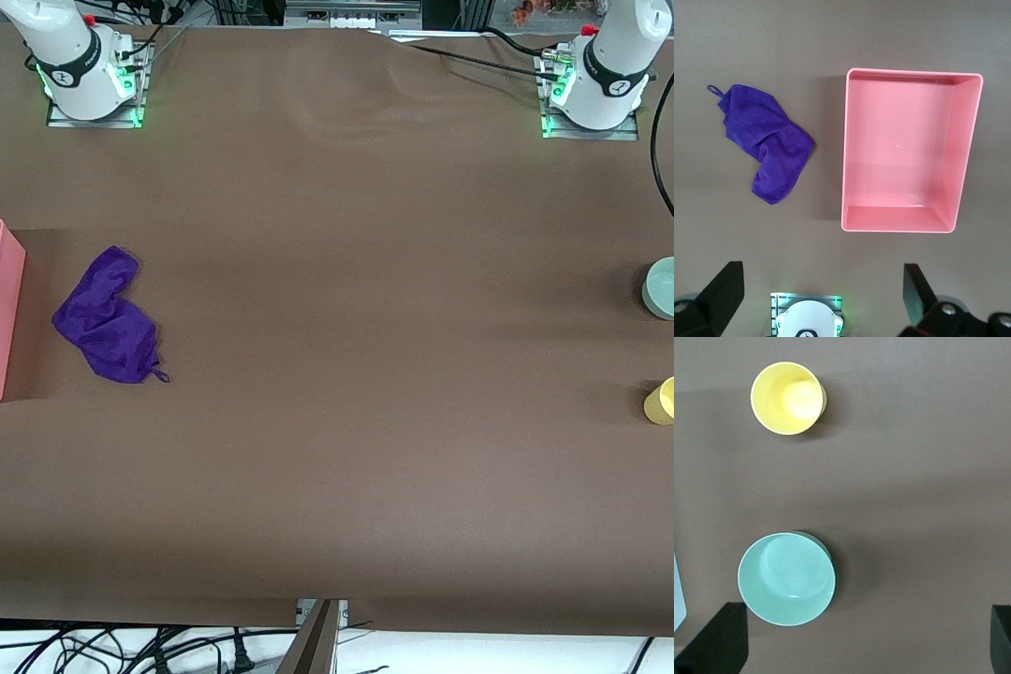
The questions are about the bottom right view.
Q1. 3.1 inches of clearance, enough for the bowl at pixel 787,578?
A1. no

